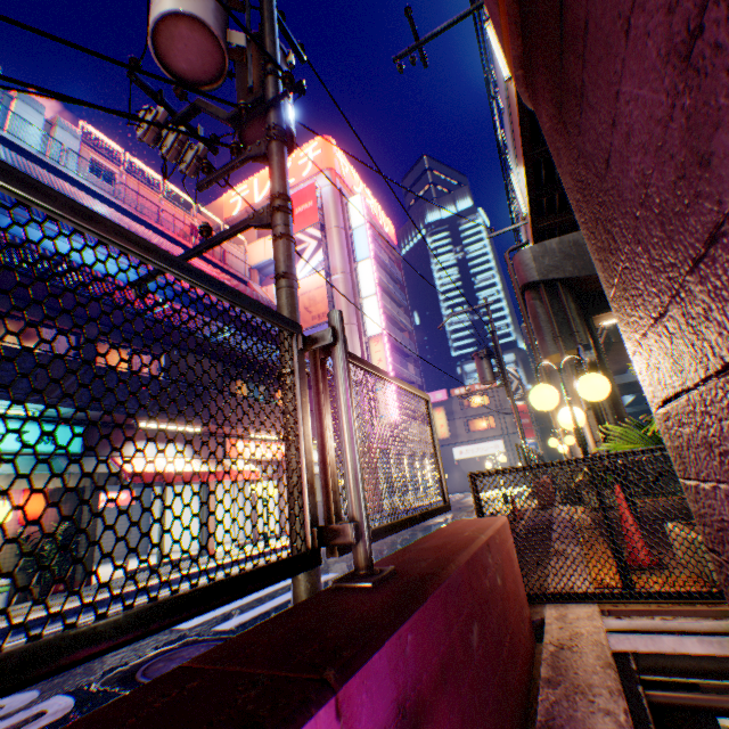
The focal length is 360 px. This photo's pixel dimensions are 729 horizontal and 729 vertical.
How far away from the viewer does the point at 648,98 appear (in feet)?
4.25

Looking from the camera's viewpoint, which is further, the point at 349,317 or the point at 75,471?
the point at 349,317

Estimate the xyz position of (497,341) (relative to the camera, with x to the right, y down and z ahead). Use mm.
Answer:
(6570, -1156, 18047)

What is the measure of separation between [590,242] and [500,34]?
7.59 ft

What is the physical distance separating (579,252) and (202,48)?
1293cm

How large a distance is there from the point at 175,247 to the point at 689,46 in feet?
72.7

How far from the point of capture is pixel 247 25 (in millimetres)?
4414

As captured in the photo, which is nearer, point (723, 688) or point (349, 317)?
point (723, 688)

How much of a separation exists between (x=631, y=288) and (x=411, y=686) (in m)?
2.16

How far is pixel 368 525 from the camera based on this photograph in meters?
1.64

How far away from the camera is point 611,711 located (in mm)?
1745

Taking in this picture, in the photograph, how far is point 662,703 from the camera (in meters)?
3.04

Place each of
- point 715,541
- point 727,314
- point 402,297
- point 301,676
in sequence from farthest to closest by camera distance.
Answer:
point 402,297
point 715,541
point 727,314
point 301,676

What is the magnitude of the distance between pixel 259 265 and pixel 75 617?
1091 inches

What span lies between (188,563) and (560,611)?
11681 millimetres

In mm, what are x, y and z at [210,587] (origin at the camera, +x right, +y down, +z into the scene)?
(-471, 680, 1112)

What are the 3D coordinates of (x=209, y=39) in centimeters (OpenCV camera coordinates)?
(-168, -352, 394)

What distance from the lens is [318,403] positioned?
199 centimetres

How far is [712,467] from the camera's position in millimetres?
1667

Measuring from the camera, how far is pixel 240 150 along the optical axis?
4.26m

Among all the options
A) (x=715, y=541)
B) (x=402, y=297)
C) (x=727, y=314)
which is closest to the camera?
(x=727, y=314)

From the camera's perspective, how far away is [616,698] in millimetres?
1829

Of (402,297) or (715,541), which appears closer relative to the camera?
(715,541)
